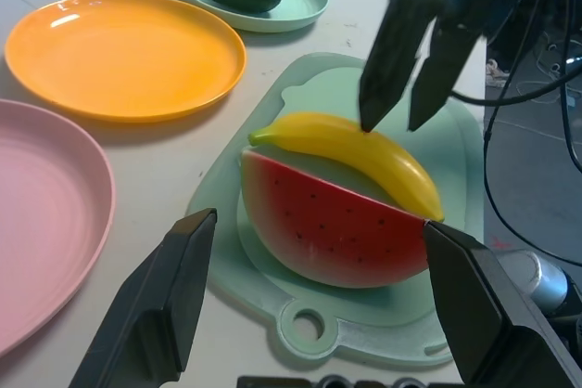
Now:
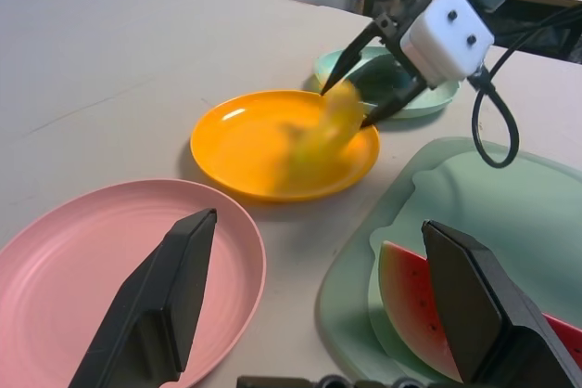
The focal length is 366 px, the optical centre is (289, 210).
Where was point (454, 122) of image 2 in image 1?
[324, 38]
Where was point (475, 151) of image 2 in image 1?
[345, 67]
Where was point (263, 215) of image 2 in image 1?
[114, 139]
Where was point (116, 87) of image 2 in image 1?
out of view
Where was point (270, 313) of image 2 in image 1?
[127, 245]
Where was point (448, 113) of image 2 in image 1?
[318, 28]
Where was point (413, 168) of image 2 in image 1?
[283, 84]
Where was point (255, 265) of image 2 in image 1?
[103, 193]
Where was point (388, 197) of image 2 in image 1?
[257, 113]
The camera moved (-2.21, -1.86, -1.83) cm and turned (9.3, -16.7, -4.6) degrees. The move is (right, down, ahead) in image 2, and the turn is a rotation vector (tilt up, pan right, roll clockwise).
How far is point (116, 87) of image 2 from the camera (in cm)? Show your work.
Match in image 1: out of view, so can't triangulate
Depth: about 50.4 cm
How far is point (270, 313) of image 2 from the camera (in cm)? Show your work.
Match in image 1: (127, 245)
Lens distortion: small
With the camera's turn undone = (127, 245) rotated by (-9.3, 16.7, 4.6) degrees = (236, 293)
Disparity in x = 236 - 270 = -34 px
Pixels from centre = 236 - 289 = -53 px
Depth = (focal length * move right - pixels from centre * move ahead) / disparity = (366 * (-2.21) - (-53) * (-1.83)) / (-34) = (-808.86 - 96.99) / (-34) = -905.85 / (-34) = 26.6 cm
